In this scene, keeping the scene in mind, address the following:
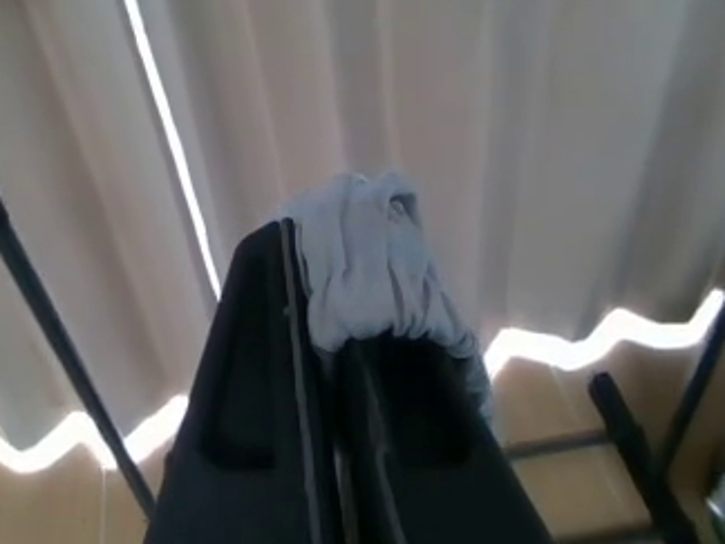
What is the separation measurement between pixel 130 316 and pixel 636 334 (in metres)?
0.879

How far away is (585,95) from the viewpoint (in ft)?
3.249

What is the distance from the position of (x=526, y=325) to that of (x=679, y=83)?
47.6cm

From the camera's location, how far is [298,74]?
2.880ft

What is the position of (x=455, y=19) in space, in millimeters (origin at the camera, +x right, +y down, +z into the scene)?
(104, -291, 868)

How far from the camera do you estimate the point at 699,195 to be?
1.176m

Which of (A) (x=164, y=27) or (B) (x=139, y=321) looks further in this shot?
(B) (x=139, y=321)

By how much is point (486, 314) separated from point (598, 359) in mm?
243

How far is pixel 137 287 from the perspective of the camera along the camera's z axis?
1109 mm

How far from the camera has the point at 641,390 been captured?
4.325ft

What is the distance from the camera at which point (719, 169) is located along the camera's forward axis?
1.146 meters

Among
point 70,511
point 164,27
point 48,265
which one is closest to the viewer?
point 164,27

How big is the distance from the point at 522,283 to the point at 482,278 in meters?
0.087

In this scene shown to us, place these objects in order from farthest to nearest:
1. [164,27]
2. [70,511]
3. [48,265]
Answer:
1. [70,511]
2. [48,265]
3. [164,27]

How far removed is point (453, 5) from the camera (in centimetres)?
85.7

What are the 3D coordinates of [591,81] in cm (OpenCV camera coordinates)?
(28.6, -24.1, 97.9)

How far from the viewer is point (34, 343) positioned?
1149 millimetres

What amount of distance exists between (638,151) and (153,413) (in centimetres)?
91.2

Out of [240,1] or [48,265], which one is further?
[48,265]

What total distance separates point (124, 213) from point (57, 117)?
0.169 metres

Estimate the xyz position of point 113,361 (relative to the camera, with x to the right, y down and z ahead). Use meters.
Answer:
(-0.419, 0.151, 1.193)

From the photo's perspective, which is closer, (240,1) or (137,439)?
(240,1)

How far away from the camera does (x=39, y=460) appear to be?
1.315 m
